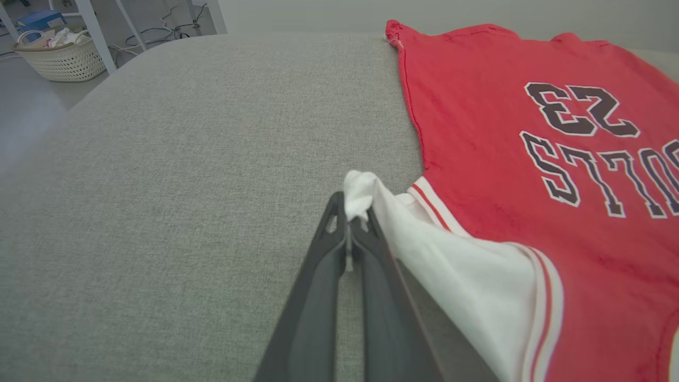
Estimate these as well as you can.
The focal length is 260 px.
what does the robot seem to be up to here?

folding or spreading out a garment

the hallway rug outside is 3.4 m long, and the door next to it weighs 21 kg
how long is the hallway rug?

3.4 m

Tell me which of the spot at pixel (504, 84) and the wicker basket at (61, 55) is more distant from the lens. Reply in plain English.

I'd go with the wicker basket at (61, 55).

Of the two, the spot at pixel (594, 246) and the garment at (531, 133), which is closest to the camera? Reply in plain English.

The spot at pixel (594, 246) is nearer.

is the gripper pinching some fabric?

yes, it is

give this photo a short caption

gripper holding part of a jersey

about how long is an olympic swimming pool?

50 metres

